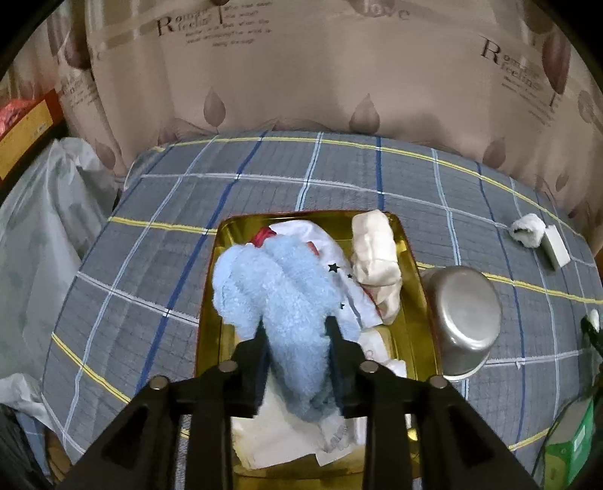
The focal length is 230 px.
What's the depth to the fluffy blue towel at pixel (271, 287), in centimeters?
11.8 centimeters
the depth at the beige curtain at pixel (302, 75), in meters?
0.285 meters
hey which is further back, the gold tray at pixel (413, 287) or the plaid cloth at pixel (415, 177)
the plaid cloth
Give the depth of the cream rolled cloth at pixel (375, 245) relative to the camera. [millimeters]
157 millimeters
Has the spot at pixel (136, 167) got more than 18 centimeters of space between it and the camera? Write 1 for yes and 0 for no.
1
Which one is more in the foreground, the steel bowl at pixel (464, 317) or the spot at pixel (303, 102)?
the steel bowl at pixel (464, 317)
